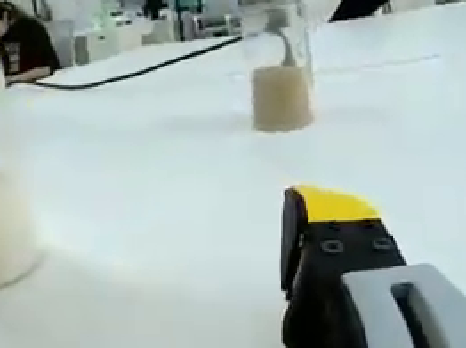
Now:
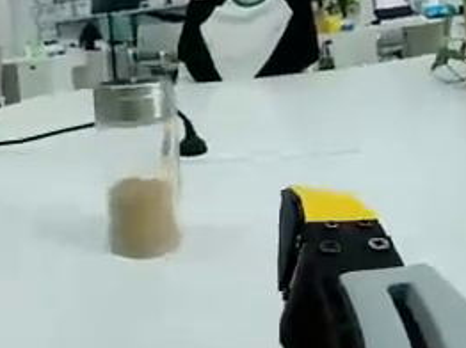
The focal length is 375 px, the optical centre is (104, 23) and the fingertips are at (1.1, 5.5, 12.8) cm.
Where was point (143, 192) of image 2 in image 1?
[283, 76]
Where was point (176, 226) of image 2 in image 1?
[310, 109]
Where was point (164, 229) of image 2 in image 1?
[302, 107]
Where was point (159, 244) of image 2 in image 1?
[299, 118]
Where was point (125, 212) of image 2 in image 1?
[268, 92]
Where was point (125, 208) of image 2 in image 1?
[268, 89]
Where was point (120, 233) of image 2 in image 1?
[264, 111]
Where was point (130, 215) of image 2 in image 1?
[273, 94]
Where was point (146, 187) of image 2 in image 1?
[285, 72]
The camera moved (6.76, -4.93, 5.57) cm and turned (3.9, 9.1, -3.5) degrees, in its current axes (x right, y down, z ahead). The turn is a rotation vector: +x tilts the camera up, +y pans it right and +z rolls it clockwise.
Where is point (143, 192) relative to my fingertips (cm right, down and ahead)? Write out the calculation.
Match in image 1: (283, 76)
Lens distortion: too large to triangulate
Depth by eye ≈ 22.4 cm
Right of the camera ≈ 2.5 cm
Down from the camera ≈ 11.0 cm
Offset = (right, down, depth) - fingertips = (2.5, 11.0, 22.4) - (1.1, 5.5, 12.8) = (1.4, 5.5, 9.6) cm
Between the fingers? no
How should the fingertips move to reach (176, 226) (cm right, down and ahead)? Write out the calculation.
Match in image 1: (310, 109)
Lens distortion: too large to triangulate
Depth by eye ≈ 23.2 cm
Right of the camera ≈ 5.1 cm
Down from the camera ≈ 14.3 cm
Offset = (right, down, depth) - fingertips = (5.1, 14.3, 23.2) - (1.1, 5.5, 12.8) = (4.0, 8.8, 10.4) cm
Between the fingers? no
